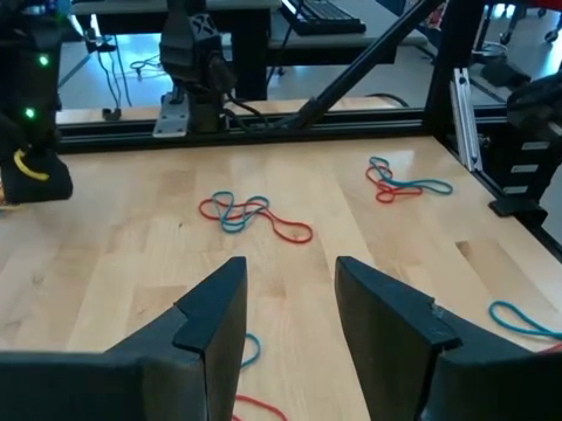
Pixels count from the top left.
[INFO] closer: the spot at pixel (253, 401) or the spot at pixel (100, 276): the spot at pixel (253, 401)
[INFO] the spot at pixel (11, 136) depth from viewpoint: 36 cm
[INFO] the spot at pixel (64, 234) observed depth: 41 cm
[INFO] depth at the spot at pixel (224, 352): 7 cm
[INFO] range the spot at pixel (309, 242) to the spot at pixel (100, 276): 22 cm
